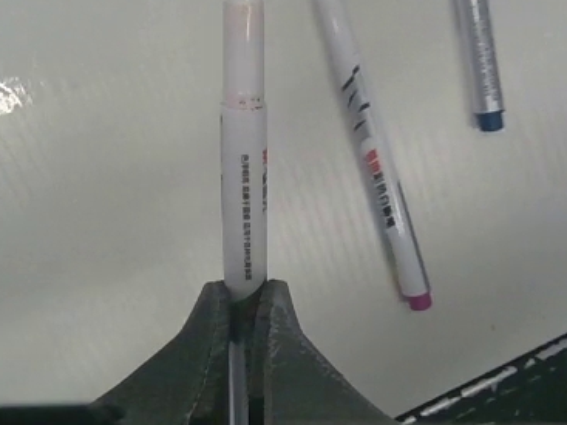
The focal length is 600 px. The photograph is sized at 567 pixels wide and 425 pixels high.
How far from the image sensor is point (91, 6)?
0.615 feet

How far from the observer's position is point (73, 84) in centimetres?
19.1

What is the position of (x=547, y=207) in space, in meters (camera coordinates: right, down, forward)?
(0.107, -0.002, 0.242)

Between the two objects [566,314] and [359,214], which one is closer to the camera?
[359,214]

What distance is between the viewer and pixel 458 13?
0.215m

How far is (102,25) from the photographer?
18.9 centimetres

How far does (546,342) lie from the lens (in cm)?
25.7

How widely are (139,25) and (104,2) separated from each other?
13mm

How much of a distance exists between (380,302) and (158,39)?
0.127 m

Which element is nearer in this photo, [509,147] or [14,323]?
[14,323]

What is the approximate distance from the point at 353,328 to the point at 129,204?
0.318 ft

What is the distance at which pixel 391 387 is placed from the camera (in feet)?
0.799

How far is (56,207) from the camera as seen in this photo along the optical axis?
19.8cm

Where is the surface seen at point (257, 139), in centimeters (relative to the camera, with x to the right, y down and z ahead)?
(-0.5, -1.5, 12.5)

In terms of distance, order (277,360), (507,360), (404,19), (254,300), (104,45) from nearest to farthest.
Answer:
(277,360) → (254,300) → (104,45) → (404,19) → (507,360)

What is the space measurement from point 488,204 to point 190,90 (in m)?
0.123

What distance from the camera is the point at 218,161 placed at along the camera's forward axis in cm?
20.7

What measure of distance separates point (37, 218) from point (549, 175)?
193 mm

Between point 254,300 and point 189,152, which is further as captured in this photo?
point 189,152

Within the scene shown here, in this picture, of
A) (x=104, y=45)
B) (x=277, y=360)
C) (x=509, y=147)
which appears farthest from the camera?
(x=509, y=147)

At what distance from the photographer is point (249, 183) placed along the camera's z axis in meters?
0.127

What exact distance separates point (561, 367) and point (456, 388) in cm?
4.9

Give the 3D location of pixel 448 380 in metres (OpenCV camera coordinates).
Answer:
(0.068, 0.069, 0.249)
